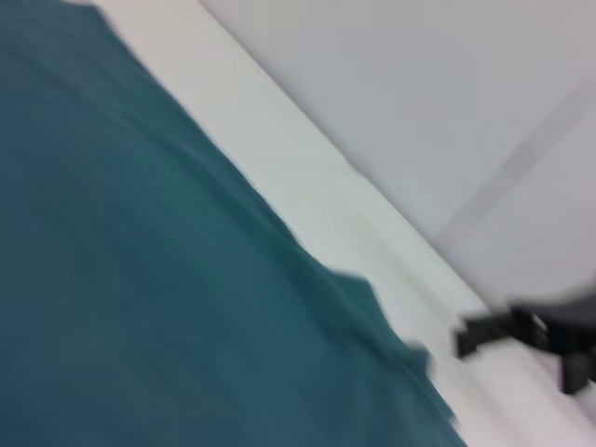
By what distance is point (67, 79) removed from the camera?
0.542 m

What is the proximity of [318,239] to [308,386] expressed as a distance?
23.9cm

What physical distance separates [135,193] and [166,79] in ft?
0.909

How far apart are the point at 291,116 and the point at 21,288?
2.157 ft

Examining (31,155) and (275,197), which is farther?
(275,197)

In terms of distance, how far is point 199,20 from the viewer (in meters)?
0.992

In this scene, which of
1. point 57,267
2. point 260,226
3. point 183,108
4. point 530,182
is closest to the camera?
point 57,267

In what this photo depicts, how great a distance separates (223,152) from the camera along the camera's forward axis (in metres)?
0.658

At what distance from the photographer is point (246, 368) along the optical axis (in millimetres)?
405

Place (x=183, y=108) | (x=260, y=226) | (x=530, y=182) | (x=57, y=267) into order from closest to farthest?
(x=57, y=267)
(x=260, y=226)
(x=183, y=108)
(x=530, y=182)

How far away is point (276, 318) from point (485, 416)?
27.4 centimetres

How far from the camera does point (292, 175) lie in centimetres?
74.3

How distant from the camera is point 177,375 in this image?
359 millimetres

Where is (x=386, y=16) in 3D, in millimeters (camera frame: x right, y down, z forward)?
(151, -340, 916)

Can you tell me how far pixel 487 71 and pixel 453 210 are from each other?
0.703 feet

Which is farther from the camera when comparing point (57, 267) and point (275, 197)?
point (275, 197)

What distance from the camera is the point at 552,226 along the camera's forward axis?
0.819 metres

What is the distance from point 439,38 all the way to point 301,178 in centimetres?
33.3

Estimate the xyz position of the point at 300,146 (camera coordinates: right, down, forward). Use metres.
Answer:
(0.013, -0.122, 0.848)

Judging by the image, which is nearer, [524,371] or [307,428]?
[307,428]

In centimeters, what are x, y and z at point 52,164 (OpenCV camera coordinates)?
(-18.1, -4.8, 43.3)

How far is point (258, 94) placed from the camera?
90.3 cm

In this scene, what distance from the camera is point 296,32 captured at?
100.1 cm
